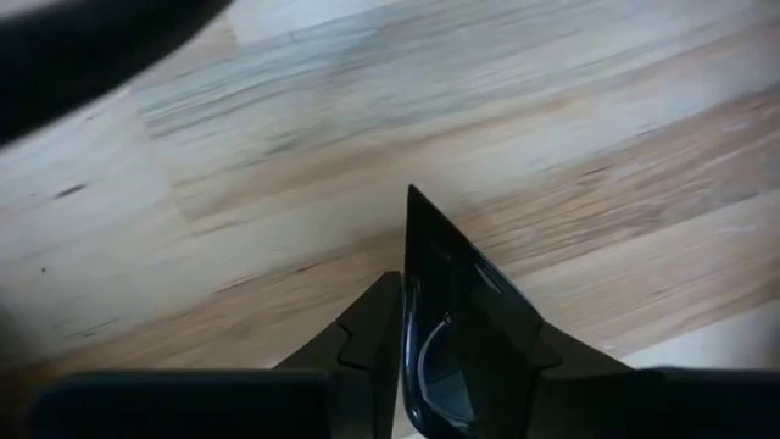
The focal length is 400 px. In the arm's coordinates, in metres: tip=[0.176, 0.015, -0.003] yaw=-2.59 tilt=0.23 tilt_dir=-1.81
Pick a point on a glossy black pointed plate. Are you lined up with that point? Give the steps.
Glossy black pointed plate: at (453, 310)
Where the gripper would land: (429, 292)
Gap right in the image ≈ 0.003 m
Gap up in the image ≈ -0.001 m
Image right, in the arm's axes = (cos(yaw), sin(yaw)) = (cos(-2.59), sin(-2.59)) = (-0.852, -0.524)
Image up, in the arm's axes = (-sin(yaw), cos(yaw)) = (0.524, -0.852)
Move = gap right × image right + gap up × image up = 0.003 × (-0.852, -0.524) + (-0.001) × (0.524, -0.852) = (-0.003, -0.001) m
Goal = tip + move = (0.176, 0.015) + (-0.003, -0.001) = (0.173, 0.014) m
Distance to move = √((-0.003)² + (-0.001)²) = 0.003 m
Lined up (within 0.02 m)? 0.003 < 0.02, so yes
